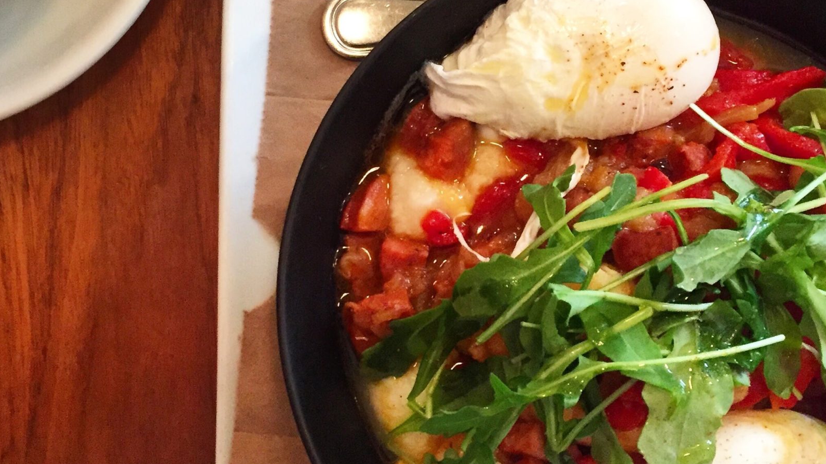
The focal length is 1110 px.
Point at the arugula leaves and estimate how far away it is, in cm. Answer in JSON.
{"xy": [681, 312], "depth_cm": 27.0}
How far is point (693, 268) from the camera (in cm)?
26.0
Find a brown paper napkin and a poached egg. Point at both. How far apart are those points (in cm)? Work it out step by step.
Brown paper napkin: at (260, 378), depth ≈ 31.5 cm
Poached egg: at (583, 56), depth ≈ 29.2 cm
Difference across the image ≈ 12.5 cm
Depth difference = 31.5 - 29.2 = 2.3 cm
Straight-line distance = sqrt(difference across the image^2 + depth difference^2) = sqrt(12.5^2 + 2.3^2) = 12.7 cm
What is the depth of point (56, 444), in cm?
33.0
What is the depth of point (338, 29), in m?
0.327
